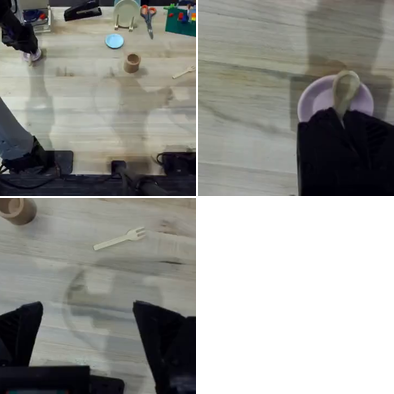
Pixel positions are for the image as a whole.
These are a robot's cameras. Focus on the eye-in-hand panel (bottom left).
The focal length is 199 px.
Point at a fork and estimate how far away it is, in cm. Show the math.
Position in the image: (119, 239)
Endpoints: (93, 248), (145, 231)
Size in pixels = √((145 − 93)² + (248 − 231)²) = 55 px
Real size ≈ 11.4 cm
Distance from the camera = focal length × real size ÷ size in pixels = 199 × 11.4 ÷ 55 = 41.2 cm
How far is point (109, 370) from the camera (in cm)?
45.0
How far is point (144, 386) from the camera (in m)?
0.45
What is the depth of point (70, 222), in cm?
41.5
